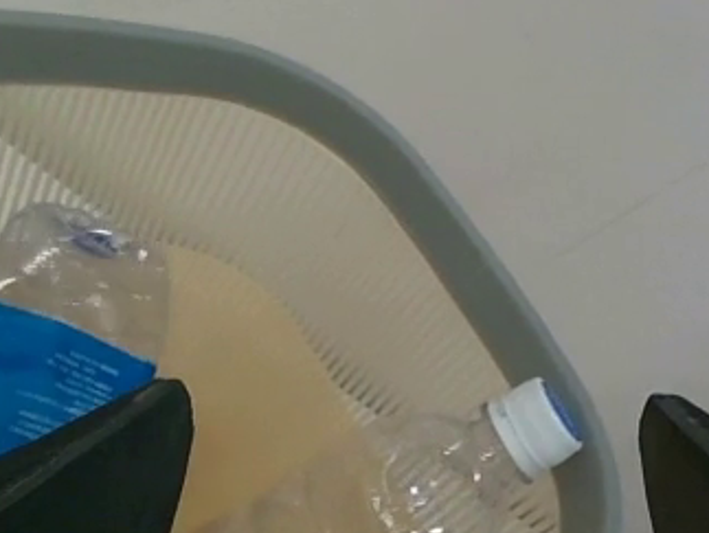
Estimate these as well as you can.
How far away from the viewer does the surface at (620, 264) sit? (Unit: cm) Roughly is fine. roughly 56cm
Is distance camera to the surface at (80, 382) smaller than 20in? yes
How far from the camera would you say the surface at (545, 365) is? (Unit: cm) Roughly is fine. roughly 32cm
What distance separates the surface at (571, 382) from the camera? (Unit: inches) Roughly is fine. roughly 12in
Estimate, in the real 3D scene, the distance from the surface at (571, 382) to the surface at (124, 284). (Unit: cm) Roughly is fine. roughly 19cm
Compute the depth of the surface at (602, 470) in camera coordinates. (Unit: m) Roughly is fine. roughly 0.29m
